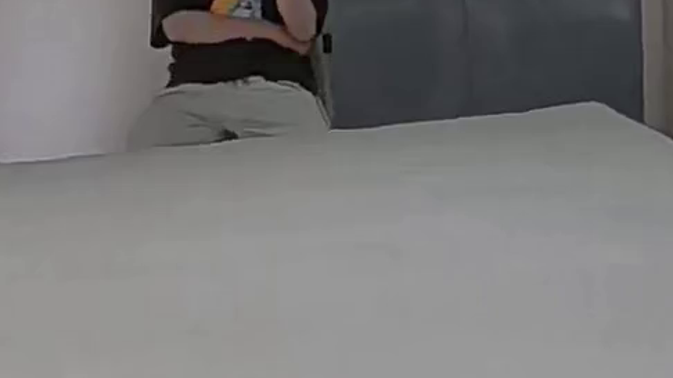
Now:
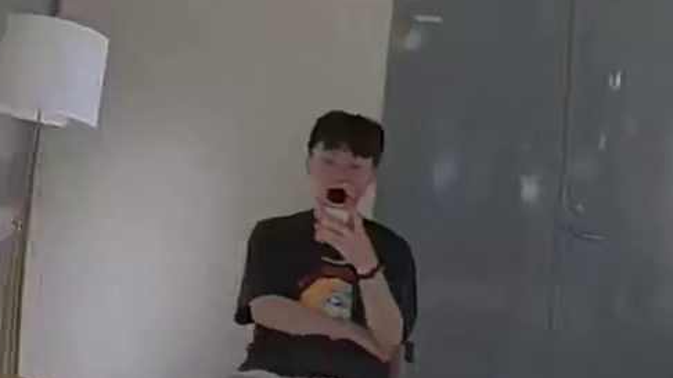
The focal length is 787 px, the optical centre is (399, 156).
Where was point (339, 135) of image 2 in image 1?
out of view
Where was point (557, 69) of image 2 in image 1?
out of view
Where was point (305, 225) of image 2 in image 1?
out of view
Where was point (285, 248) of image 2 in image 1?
out of view
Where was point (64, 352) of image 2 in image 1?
out of view
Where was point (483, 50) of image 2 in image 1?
out of view
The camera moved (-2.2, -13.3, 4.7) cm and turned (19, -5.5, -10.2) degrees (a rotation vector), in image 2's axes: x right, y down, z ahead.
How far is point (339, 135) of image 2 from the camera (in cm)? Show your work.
In image 1: out of view, so can't triangulate
Depth ≈ 201.5 cm
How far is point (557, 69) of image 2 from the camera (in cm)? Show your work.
In image 1: out of view, so can't triangulate
Depth ≈ 303.0 cm
